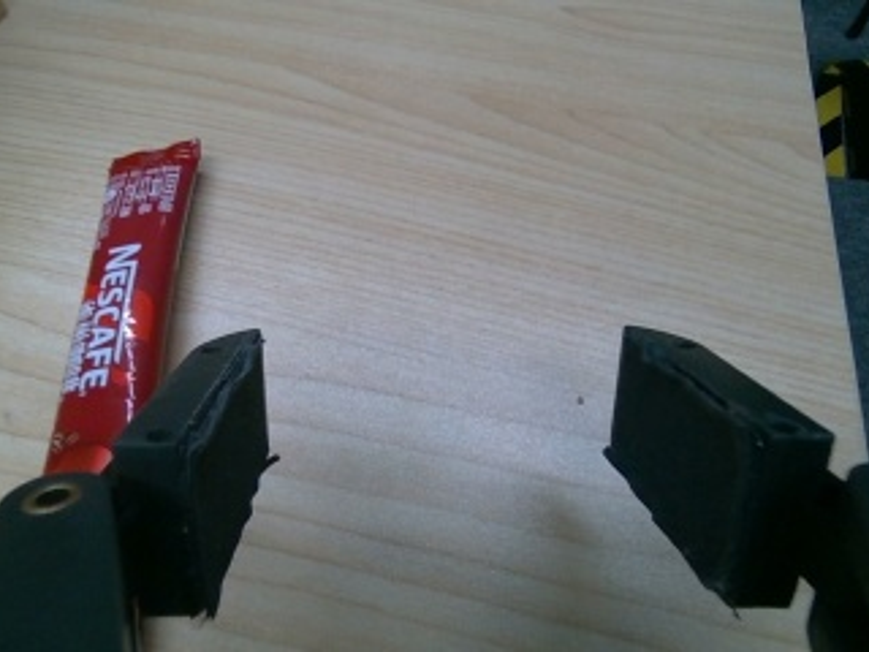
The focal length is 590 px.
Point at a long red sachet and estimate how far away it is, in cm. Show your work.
Location: (123, 313)
Endpoints: (83, 299), (165, 316)
Size in the image = sqrt((165 - 83)**2 + (316 - 299)**2) = 84 px
Actual size ~ 2.0 cm
Depth = focal length * actual size / size in the image = 590 * 2.0 / 84 = 14.0 cm
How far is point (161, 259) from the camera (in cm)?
14.1
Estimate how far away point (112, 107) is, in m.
0.19
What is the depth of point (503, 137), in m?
0.18
